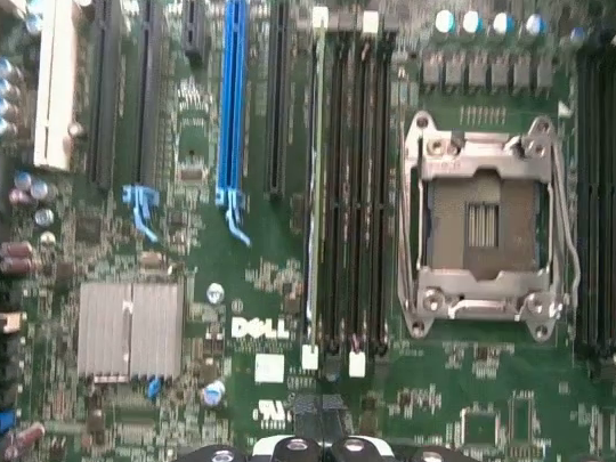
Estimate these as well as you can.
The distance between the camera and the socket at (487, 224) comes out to 0.207 m.
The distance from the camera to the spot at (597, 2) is 0.218 m.
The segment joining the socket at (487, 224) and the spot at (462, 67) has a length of 0.074 m.
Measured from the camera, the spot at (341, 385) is 0.203 m away.
